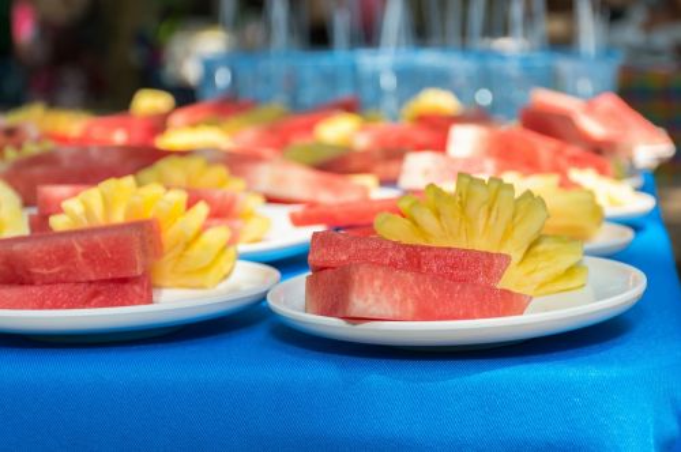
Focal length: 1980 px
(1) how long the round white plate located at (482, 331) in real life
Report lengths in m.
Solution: approx. 0.216 m
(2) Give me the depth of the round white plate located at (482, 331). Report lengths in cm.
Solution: approx. 117.4 cm
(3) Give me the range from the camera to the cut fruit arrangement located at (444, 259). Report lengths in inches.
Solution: approx. 48.6 in
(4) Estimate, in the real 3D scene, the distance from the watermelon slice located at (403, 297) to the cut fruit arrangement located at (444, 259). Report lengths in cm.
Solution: approx. 5.6 cm
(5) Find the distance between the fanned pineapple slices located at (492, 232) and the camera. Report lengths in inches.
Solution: approx. 51.1 in
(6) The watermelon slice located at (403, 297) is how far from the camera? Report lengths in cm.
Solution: approx. 119.2 cm
